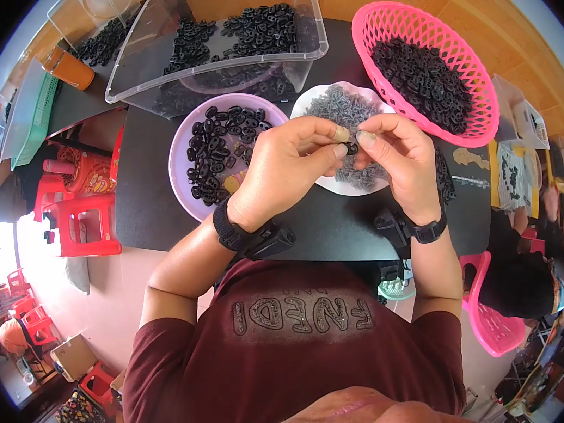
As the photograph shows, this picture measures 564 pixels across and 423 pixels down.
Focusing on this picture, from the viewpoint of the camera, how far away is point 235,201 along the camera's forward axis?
0.219m

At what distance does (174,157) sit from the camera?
28.4cm

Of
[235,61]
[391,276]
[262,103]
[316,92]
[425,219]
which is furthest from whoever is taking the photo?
[391,276]

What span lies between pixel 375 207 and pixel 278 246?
0.160 m

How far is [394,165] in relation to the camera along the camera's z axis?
18.6 centimetres

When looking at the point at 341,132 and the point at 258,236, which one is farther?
the point at 258,236

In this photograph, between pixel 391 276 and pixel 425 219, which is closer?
pixel 425 219

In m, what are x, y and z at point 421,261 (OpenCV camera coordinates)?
(0.205, 0.073, 0.266)

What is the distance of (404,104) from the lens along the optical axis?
0.702ft

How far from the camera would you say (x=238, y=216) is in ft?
0.708

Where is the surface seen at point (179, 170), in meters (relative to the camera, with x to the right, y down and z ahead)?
(-0.153, -0.061, 0.292)

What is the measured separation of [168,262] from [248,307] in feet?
0.409

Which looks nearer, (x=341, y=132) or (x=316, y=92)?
(x=341, y=132)

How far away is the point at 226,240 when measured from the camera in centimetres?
22.5

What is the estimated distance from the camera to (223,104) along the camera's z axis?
0.270 meters

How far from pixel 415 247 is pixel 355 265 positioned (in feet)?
0.533

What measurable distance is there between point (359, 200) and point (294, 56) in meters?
0.216

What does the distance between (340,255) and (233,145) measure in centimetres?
24.0

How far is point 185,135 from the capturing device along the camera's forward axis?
0.282m

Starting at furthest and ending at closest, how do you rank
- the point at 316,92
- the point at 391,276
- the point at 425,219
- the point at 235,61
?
1. the point at 391,276
2. the point at 316,92
3. the point at 425,219
4. the point at 235,61

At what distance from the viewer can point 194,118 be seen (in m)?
0.273

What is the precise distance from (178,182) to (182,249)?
0.102 m

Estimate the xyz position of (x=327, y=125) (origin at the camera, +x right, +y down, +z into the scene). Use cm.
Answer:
(4.4, -8.5, 19.8)
